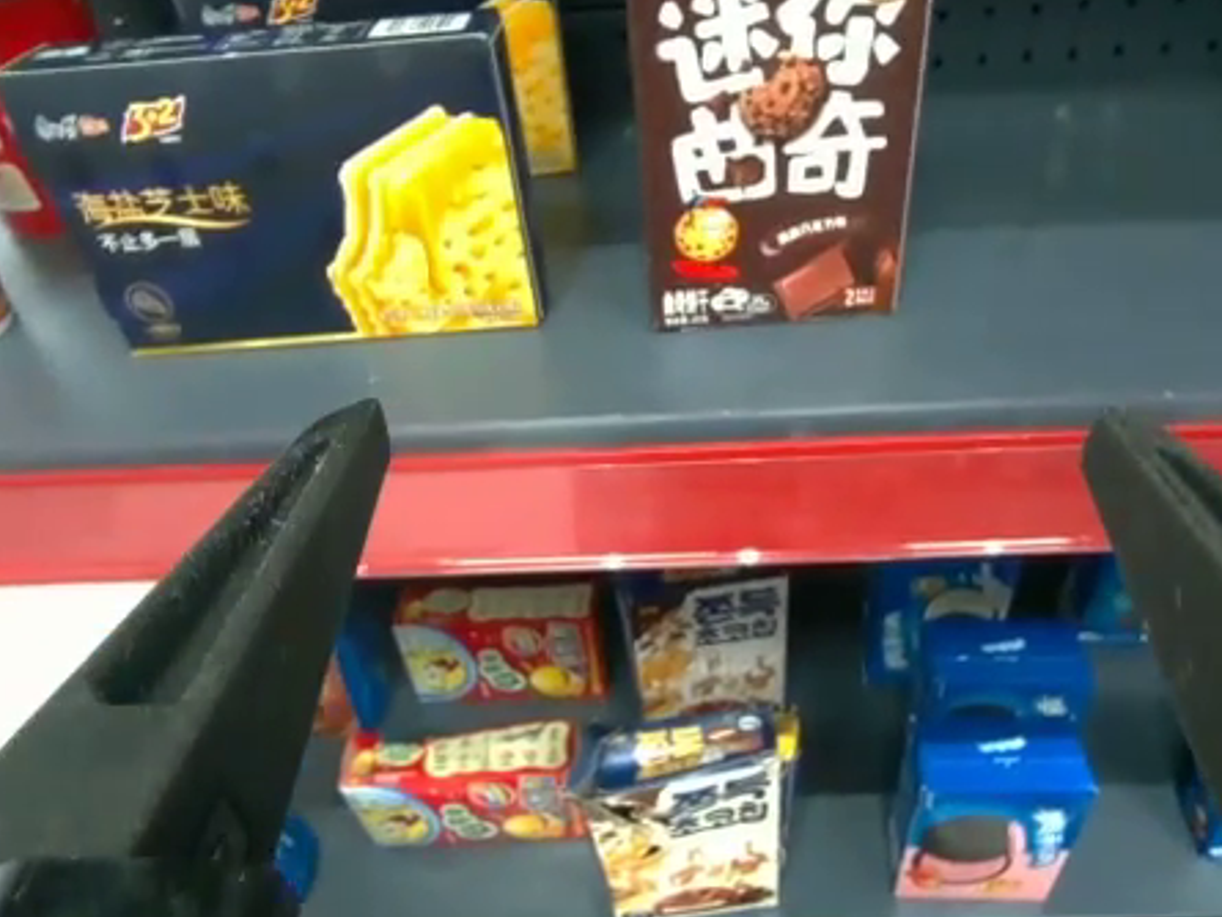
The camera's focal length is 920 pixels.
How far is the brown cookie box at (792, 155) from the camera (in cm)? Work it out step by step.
True size ≈ 8.4 cm
Edges: (643, 155), (910, 155)
Size in the image = 910 - 643 = 267 px
Distance from the camera = focal length * true size / size in the image = 920 * 8.4 / 267 = 28.9 cm
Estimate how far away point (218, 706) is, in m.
0.079
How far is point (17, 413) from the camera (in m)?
0.306
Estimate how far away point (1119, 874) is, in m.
0.550
